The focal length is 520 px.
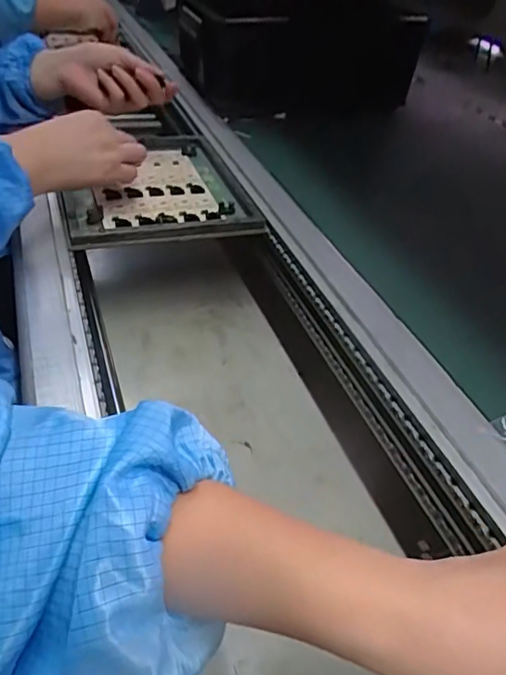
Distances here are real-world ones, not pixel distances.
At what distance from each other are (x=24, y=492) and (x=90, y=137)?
0.399 metres

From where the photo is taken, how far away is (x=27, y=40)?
2.243 feet

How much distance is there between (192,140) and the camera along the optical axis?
0.711 meters

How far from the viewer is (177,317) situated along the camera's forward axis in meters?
0.613

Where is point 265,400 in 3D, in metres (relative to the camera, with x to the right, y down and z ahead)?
(0.012, 0.063, 0.512)

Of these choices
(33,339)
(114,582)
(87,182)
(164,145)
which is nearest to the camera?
(114,582)

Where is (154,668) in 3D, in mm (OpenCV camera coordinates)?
(-38, 128, 191)

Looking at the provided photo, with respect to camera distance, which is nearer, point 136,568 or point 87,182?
point 136,568

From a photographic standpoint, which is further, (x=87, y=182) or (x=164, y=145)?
(x=164, y=145)

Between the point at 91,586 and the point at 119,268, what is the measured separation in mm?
541

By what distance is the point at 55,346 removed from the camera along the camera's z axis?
38.7 centimetres

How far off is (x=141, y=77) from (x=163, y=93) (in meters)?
0.044

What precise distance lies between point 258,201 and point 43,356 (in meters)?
0.322

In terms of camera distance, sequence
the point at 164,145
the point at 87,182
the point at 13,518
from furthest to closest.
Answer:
the point at 164,145 → the point at 87,182 → the point at 13,518

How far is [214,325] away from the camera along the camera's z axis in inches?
23.69

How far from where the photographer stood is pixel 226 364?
1.808 feet

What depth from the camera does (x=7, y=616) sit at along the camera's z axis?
196 millimetres

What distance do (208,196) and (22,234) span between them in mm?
217

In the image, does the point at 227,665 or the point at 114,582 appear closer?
the point at 114,582

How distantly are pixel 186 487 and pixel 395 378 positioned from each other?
229mm

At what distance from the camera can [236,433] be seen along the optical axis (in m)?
0.482

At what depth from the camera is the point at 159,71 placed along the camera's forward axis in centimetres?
63.1

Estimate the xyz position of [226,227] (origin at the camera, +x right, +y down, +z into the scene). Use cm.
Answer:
(-2.9, -11.3, 55.1)
